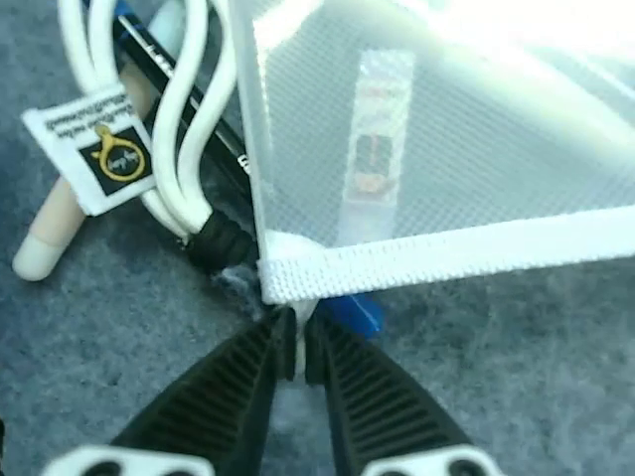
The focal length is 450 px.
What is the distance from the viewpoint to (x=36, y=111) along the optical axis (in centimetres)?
11.2

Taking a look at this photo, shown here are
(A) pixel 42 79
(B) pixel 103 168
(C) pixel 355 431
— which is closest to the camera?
(C) pixel 355 431

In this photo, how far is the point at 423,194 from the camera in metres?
0.138

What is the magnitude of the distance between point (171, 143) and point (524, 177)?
104 mm

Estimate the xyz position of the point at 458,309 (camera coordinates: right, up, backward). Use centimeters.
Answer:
(4.4, -2.2, -13.9)

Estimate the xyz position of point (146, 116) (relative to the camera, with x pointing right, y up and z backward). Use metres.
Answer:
(-0.054, 0.038, -0.144)

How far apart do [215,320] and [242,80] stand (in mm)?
76

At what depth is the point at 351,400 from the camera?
0.093 metres

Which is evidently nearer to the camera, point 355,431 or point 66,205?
point 355,431

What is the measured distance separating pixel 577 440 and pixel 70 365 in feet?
0.546

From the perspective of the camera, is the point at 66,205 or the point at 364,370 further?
the point at 66,205

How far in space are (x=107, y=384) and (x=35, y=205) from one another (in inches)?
2.56

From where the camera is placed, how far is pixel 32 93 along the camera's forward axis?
152mm

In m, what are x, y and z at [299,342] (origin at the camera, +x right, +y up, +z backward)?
(-0.005, -0.030, -0.129)

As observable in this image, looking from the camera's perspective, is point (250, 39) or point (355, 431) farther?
point (250, 39)

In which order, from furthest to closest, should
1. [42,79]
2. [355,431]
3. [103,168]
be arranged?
1. [42,79]
2. [103,168]
3. [355,431]

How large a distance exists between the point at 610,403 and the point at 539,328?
3.2 centimetres

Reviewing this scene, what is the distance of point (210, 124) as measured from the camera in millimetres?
129

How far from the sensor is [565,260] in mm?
125

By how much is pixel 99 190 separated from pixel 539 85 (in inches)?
5.08

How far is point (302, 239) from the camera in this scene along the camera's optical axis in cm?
13.8

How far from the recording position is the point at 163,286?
0.150 metres

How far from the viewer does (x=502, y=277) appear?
0.137m
